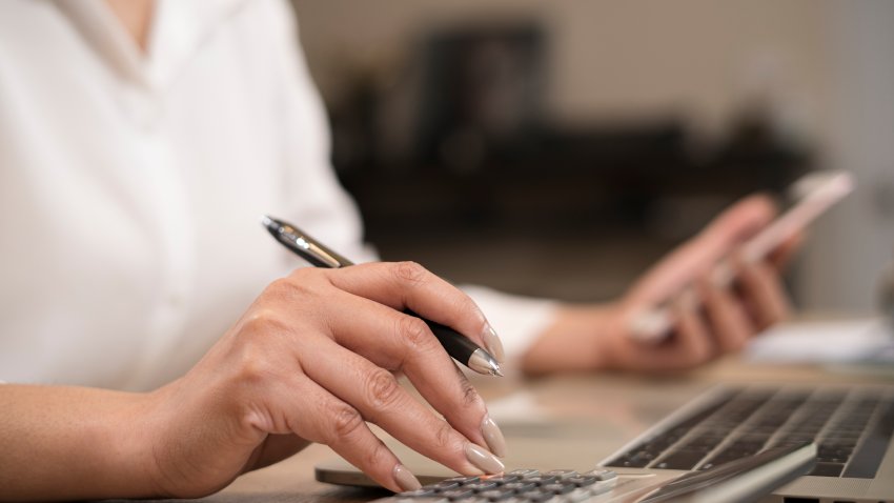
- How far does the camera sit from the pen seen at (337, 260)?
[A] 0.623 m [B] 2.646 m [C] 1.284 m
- A
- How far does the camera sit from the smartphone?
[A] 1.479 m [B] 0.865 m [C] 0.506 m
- B
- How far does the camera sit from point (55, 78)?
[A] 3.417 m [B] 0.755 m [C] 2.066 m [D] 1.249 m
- B
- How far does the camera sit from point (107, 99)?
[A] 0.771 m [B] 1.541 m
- A
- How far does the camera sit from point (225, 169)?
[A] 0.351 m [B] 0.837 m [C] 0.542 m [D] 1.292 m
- B
